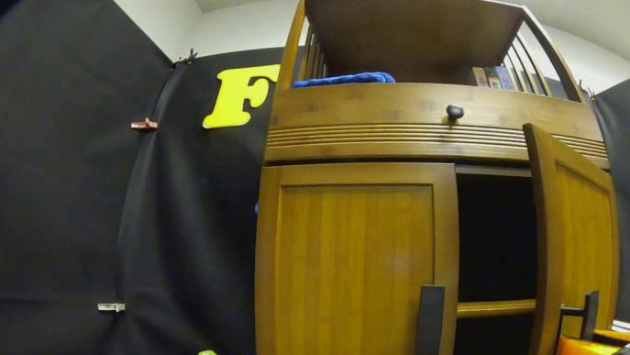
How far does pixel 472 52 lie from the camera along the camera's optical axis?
769 millimetres

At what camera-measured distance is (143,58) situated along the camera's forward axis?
97.5 centimetres

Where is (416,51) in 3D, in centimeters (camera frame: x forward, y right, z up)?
(83.4, 30.7, 47.8)

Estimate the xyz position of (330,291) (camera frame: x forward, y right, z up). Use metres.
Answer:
(0.376, 0.020, -0.178)

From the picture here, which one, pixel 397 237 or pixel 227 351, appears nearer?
pixel 397 237

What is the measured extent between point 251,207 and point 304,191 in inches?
21.95

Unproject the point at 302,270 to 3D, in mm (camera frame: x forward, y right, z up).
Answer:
(393, -20, -147)

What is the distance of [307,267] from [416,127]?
0.29m

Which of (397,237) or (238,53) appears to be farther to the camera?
(238,53)

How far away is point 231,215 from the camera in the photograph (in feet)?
3.10

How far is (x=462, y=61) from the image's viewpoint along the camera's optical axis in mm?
824

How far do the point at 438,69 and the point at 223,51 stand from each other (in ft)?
3.13

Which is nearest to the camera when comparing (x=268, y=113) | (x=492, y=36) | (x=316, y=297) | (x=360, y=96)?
(x=316, y=297)

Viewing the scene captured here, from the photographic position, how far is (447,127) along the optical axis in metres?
0.41

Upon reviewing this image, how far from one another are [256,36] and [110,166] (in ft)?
3.05

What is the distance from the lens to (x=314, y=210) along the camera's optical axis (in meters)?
0.42

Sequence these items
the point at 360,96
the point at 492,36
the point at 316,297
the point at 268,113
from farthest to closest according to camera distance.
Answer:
the point at 268,113 → the point at 492,36 → the point at 360,96 → the point at 316,297

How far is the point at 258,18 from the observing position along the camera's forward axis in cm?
136.6

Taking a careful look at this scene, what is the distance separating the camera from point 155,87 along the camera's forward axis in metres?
1.08

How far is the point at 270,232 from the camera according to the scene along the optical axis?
1.361 ft

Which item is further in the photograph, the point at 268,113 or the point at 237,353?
the point at 268,113

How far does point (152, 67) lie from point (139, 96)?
0.580 ft

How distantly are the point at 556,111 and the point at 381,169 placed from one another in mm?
342
